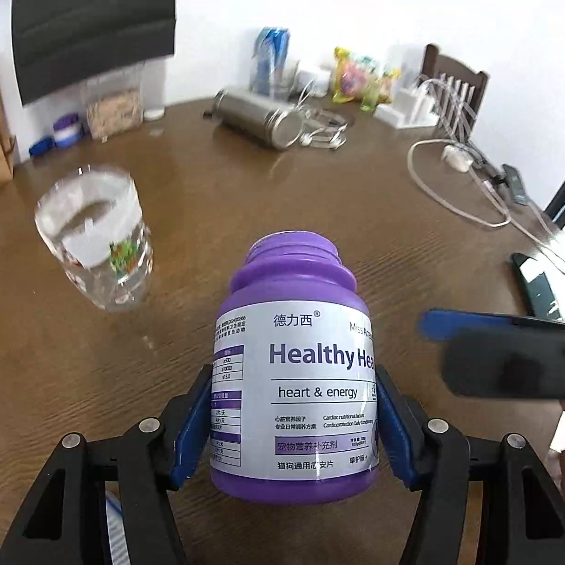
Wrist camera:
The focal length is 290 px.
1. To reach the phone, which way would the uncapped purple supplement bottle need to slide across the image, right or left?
Right
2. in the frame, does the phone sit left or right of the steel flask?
Right
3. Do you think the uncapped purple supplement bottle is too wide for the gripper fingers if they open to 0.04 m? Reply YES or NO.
YES
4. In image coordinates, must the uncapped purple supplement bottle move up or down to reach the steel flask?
Up
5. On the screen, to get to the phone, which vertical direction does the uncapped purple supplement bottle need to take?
Up
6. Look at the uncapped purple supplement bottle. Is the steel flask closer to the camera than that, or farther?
Farther
